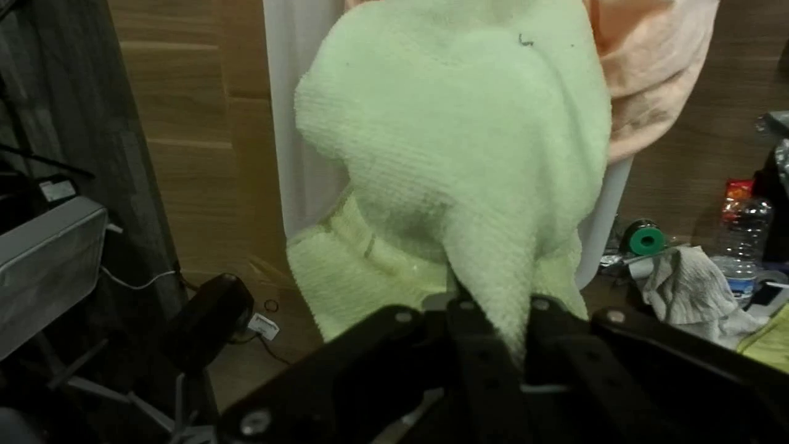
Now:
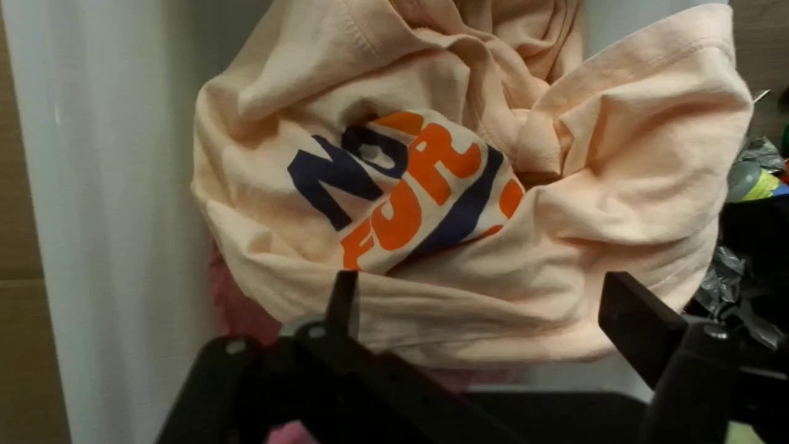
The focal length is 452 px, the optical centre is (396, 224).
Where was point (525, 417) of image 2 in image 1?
on the gripper
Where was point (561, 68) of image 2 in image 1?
out of view
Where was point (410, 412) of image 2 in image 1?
on the gripper
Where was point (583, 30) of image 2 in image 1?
out of view
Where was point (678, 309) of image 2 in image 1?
[635, 147]
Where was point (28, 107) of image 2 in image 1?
out of view
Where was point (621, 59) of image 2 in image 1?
out of view
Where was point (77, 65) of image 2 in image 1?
out of view
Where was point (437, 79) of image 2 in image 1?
out of view
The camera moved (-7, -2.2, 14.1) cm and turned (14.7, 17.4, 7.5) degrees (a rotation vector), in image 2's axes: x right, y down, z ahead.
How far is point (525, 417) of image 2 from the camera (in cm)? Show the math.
In image 1: it moves with the camera, so can't triangulate
Depth by eye ≈ 8.8 cm
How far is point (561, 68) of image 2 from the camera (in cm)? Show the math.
In image 1: out of view, so can't triangulate
Depth by eye ≈ 25.4 cm
